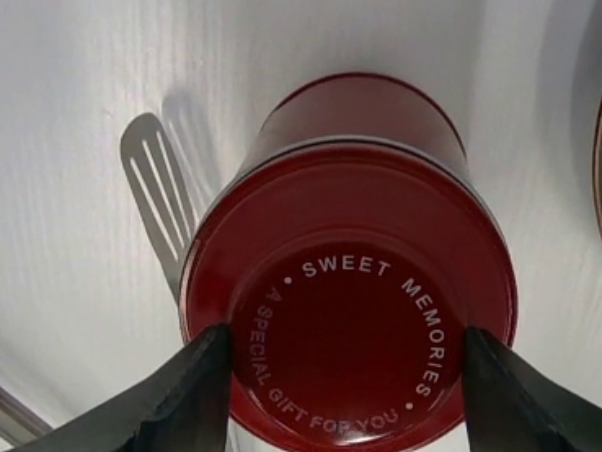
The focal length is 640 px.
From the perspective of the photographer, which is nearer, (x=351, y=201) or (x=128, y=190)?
(x=351, y=201)

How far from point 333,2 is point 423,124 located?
63 millimetres

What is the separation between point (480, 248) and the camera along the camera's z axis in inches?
5.59

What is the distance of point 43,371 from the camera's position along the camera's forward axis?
316mm

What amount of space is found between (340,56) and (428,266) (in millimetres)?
125

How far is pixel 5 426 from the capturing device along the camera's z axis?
0.307m

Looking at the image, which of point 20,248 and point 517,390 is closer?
point 517,390

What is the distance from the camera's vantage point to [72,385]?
0.318 meters

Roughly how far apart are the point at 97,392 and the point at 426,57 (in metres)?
0.221

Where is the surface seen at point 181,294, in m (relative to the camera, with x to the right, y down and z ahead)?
(-0.028, 0.017, 0.156)

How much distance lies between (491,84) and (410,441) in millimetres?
140

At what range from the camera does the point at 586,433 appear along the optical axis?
0.263ft

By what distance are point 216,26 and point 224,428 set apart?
0.156 metres

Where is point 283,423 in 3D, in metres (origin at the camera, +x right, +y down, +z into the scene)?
(-0.004, 0.046, 0.149)

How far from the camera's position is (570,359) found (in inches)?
11.03

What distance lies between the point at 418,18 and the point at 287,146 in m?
0.107

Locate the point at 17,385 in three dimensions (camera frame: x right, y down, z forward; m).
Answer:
(-0.139, 0.079, 0.322)

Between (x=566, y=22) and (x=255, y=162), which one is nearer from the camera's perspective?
(x=255, y=162)

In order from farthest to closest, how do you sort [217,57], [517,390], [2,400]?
[2,400] > [217,57] > [517,390]

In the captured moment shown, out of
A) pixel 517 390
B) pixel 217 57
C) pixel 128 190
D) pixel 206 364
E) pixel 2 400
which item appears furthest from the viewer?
pixel 2 400

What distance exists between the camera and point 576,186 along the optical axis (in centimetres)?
24.6

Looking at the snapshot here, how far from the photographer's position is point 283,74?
0.795 ft

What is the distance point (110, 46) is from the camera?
0.246m
